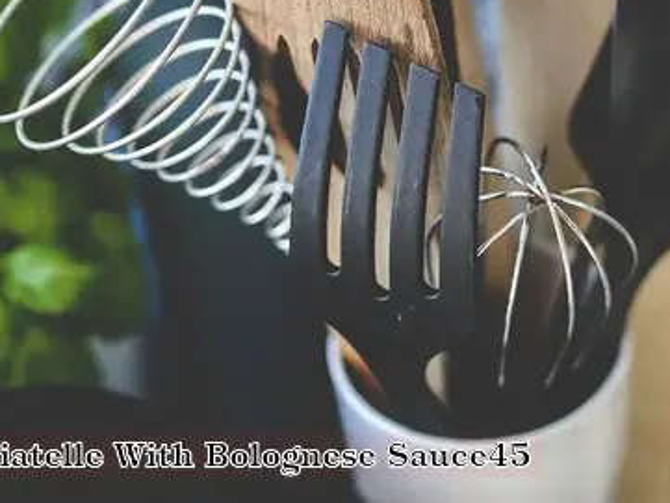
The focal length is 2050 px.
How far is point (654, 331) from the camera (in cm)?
86.4
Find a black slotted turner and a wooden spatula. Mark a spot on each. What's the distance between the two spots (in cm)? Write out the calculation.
Black slotted turner: at (353, 279), depth ≈ 66.9 cm
Wooden spatula: at (347, 0), depth ≈ 66.6 cm
Difference across the image ≈ 9.1 cm
Depth difference = 66.9 − 66.6 = 0.3 cm
Total distance = √(difference across the image² + depth difference²) = √(9.1² + 0.3²) = 9.1 cm
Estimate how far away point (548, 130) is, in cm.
85.1
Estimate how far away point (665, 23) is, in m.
0.73
